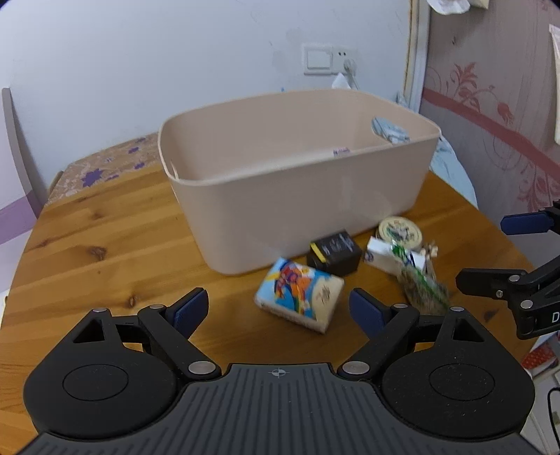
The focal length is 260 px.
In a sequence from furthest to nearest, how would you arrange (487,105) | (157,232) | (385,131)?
1. (487,105)
2. (385,131)
3. (157,232)

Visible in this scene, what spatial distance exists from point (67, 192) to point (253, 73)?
0.52m

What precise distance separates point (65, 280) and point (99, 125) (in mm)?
448

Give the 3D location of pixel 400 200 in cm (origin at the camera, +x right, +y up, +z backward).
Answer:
(13.9, 3.5, -27.7)

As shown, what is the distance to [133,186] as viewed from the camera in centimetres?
39.5

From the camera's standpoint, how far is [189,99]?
56.5 centimetres

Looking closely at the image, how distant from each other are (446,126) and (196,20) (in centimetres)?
78.2

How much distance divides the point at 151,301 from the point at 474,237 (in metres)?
0.40

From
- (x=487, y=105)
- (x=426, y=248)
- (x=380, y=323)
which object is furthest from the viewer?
(x=487, y=105)

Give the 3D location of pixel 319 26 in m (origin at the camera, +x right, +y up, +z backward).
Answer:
(0.106, 0.543, -0.536)

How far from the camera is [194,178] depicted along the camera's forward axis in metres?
0.35

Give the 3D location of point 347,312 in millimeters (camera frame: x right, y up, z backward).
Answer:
(62, -75, -224)

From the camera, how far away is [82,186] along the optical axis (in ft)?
1.37

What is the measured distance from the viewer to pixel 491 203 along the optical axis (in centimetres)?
58.7

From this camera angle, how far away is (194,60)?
1.646ft

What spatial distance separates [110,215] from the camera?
1.116 feet

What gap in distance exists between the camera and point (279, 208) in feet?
0.66

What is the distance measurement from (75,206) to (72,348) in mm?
444

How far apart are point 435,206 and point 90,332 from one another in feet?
1.31

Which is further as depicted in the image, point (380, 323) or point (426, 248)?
point (426, 248)

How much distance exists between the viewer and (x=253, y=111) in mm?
338
